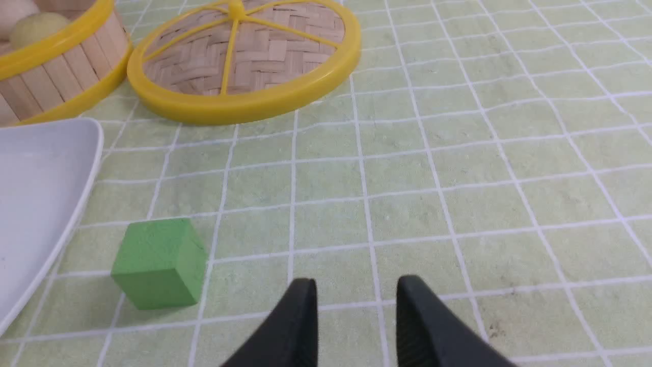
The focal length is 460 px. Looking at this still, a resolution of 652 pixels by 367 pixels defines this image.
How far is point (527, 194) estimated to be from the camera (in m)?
0.293

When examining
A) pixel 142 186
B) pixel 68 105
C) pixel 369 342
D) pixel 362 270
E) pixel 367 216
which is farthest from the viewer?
pixel 68 105

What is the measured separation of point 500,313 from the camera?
23.6 cm

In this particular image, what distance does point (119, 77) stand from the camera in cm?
43.9

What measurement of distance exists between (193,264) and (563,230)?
21.3cm

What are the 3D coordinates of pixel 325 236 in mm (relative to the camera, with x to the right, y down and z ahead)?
(-7, 28, 285)

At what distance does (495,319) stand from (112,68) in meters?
0.388

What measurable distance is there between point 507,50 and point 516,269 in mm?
252

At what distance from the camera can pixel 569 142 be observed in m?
0.325

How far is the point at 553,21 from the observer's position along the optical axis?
1.501ft

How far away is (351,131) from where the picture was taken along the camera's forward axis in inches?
14.16

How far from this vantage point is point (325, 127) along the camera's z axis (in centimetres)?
36.7

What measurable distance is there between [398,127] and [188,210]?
0.549 ft

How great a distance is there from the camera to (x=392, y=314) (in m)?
0.241

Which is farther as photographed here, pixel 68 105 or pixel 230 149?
pixel 68 105

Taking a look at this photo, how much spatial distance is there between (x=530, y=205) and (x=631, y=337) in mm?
93

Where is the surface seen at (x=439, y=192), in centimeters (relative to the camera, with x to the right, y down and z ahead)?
(6.8, 0.0, 30.3)

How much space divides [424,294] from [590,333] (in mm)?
164

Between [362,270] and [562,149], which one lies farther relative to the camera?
[562,149]

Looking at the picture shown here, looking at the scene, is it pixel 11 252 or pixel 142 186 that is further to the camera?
pixel 142 186

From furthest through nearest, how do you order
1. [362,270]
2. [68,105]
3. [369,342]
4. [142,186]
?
[68,105]
[142,186]
[362,270]
[369,342]

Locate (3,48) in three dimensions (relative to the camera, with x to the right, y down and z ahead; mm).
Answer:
(-323, -140, 448)

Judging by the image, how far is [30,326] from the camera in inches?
10.21
